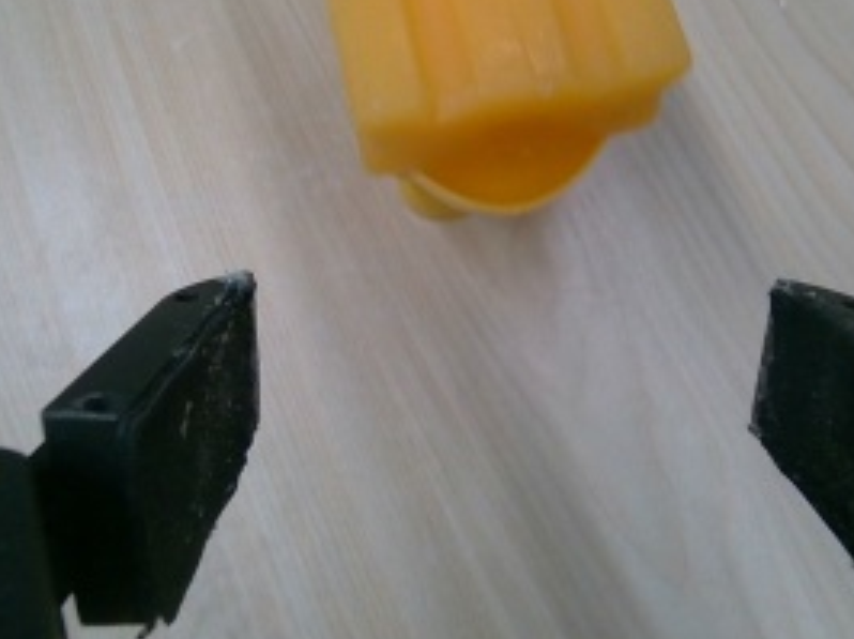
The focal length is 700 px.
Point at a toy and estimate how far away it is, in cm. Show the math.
Location: (489, 30)
Opposite edges: (342, 58), (671, 3)
Span in the image = sqrt((671 - 342)^2 + (58 - 3)^2) = 334 px
Physical span: about 6.9 cm
Distance from the camera = focal length * physical span / span in the image = 700 * 6.9 / 334 = 14.5 cm
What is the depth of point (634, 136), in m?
0.229
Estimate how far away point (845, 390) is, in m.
0.080
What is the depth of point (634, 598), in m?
0.191
